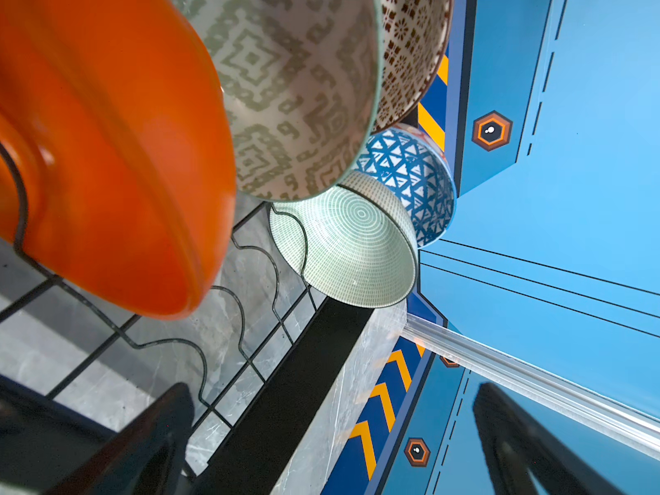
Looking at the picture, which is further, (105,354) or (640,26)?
(640,26)

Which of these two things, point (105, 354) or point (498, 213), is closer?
point (105, 354)

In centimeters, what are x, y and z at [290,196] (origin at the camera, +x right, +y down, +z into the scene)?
(-1.9, -2.3, 13.3)

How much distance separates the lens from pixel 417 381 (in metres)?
0.611

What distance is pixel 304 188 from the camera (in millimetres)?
129

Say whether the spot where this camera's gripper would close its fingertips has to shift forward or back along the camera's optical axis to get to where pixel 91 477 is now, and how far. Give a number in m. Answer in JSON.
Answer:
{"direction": "back", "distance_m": 0.034}

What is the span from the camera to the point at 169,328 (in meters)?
0.180

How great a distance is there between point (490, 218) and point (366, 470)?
1.564 ft

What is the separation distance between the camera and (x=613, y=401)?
478 mm

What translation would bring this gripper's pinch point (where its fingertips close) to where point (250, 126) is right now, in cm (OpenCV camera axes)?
(-4.5, -10.9, 5.5)

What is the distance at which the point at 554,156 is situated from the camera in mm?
310

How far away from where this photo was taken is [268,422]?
0.213 metres

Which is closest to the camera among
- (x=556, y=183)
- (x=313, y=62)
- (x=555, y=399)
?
(x=313, y=62)

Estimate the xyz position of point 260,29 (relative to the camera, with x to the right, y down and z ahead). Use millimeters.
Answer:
(-33, -98, 132)

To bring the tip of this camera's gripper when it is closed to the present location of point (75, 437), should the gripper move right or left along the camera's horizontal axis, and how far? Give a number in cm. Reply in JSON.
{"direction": "left", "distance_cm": 9.7}

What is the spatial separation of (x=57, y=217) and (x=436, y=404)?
64.5 cm

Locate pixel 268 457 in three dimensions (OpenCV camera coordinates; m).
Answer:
(-0.042, 0.136, 0.198)

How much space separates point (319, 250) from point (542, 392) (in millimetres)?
566

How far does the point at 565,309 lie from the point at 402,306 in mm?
267

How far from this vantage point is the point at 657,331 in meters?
0.365

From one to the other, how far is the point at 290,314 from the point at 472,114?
0.307 metres

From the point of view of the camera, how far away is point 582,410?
49.0 cm

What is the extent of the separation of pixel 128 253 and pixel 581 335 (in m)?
0.596

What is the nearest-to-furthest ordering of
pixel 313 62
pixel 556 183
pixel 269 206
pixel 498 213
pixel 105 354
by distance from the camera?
pixel 313 62, pixel 105 354, pixel 269 206, pixel 556 183, pixel 498 213

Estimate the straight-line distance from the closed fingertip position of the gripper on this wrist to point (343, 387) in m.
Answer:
0.369

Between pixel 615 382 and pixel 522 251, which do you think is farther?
pixel 615 382

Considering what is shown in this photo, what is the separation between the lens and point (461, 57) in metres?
0.301
